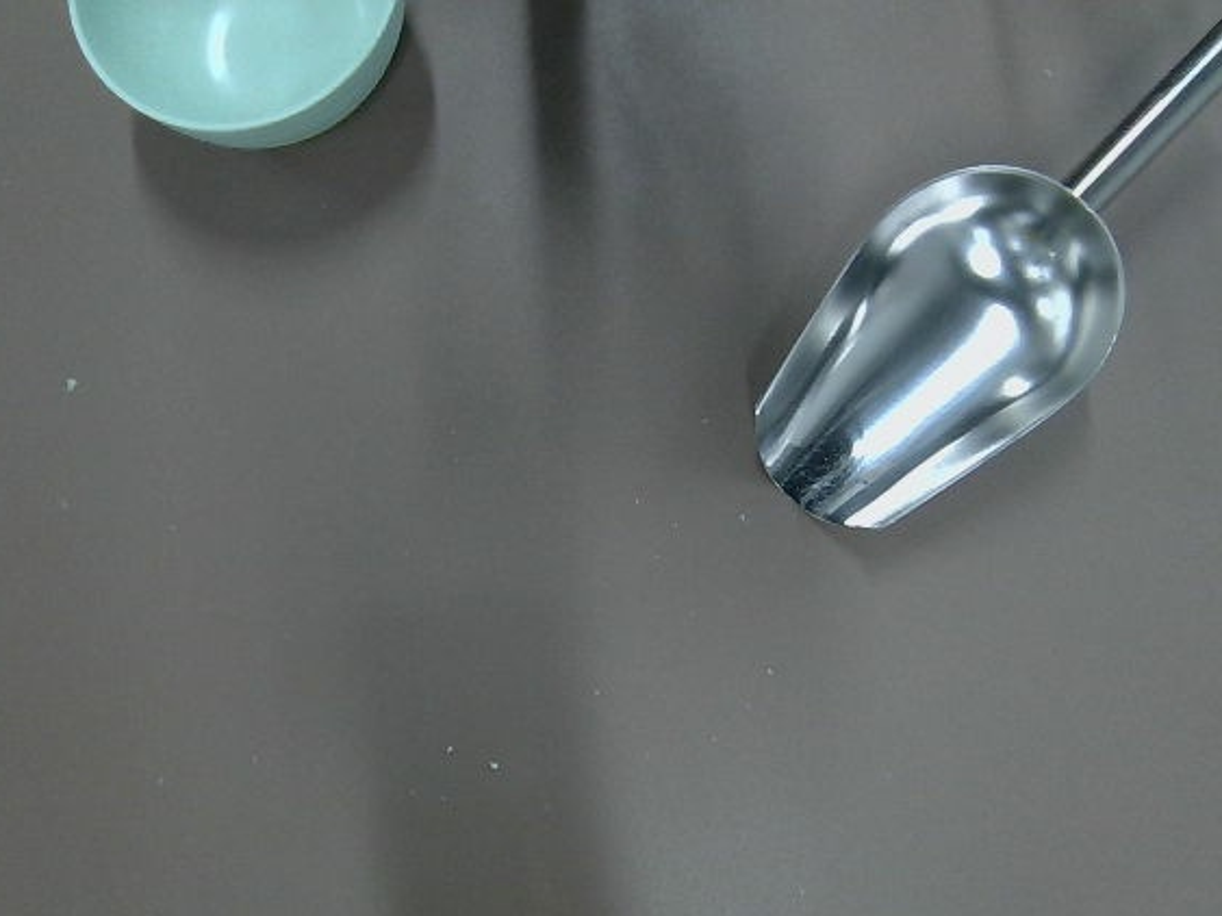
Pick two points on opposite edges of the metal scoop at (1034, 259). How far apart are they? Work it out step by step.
Actual size ≈ 8.7 cm
Opposite edges: (970, 169), (1106, 358)
Size in pixels = sqrt((1106 - 970)^2 + (358 - 169)^2) = 233 px
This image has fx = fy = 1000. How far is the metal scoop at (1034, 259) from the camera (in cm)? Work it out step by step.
Distance = focal length * actual size / size in pixels = 1000 * 8.7 / 233 = 37.3 cm
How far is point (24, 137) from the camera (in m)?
0.449
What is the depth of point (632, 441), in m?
0.415
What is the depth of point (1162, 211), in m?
0.405
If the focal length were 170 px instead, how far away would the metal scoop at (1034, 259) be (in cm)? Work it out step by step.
Distance = focal length * actual size / size in pixels = 170 * 8.7 / 233 = 6.3 cm
